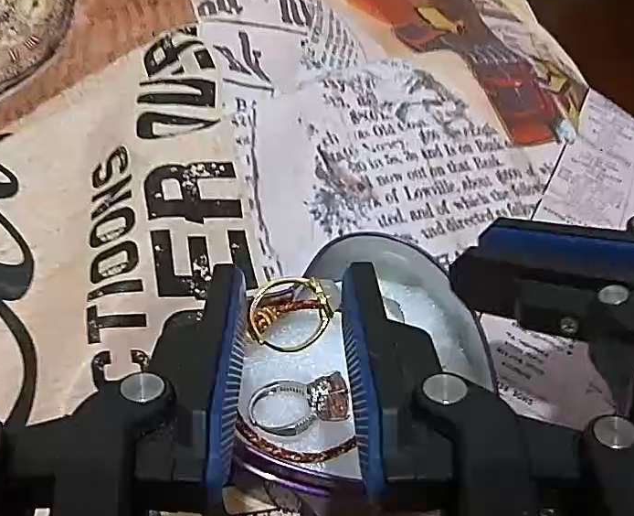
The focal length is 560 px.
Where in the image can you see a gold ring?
(287,316)

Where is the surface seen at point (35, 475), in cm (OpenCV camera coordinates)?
(-3.9, 3.3, 7.0)

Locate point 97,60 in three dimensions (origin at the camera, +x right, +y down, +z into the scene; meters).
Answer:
(-0.157, -0.135, 0.359)

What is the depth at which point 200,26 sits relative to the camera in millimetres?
327

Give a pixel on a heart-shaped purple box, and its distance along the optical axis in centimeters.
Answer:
(433, 293), 19.9 centimeters

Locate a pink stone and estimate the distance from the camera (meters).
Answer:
(335, 397), 0.174 meters

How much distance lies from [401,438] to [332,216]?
0.581 feet

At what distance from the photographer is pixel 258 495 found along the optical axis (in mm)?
170

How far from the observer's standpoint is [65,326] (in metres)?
0.201

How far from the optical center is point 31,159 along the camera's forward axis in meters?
0.257

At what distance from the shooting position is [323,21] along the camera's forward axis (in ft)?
1.258

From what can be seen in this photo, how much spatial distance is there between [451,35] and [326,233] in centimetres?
33.6

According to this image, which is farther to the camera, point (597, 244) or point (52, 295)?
point (52, 295)

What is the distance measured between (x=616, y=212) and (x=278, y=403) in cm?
21.1

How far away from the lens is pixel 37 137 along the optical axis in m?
0.264

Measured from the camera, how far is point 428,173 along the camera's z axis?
27.0 cm

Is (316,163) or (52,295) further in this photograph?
(316,163)

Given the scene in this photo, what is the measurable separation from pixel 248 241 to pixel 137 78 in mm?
135

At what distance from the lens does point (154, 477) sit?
0.242 feet

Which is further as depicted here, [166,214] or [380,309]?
[166,214]
